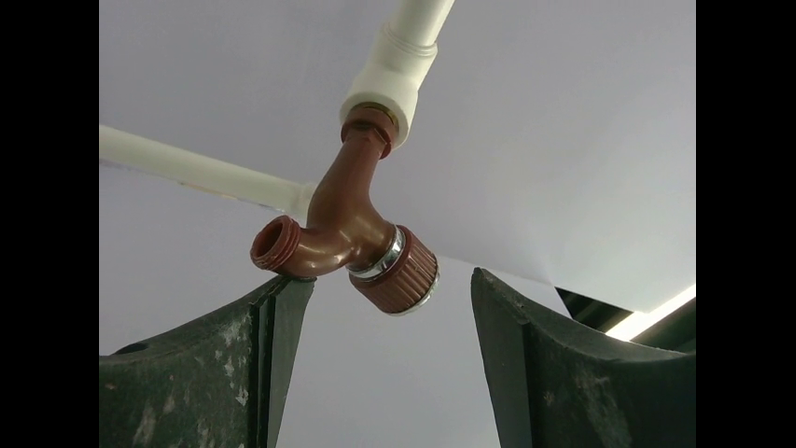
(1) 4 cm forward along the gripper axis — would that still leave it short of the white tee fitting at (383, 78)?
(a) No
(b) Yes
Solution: (b)
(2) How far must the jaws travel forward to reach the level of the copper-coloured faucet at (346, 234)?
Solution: 1.0 cm.
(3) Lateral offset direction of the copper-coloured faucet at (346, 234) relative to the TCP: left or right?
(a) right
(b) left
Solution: (b)
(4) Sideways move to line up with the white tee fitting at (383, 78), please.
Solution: Left: 0.2 cm.
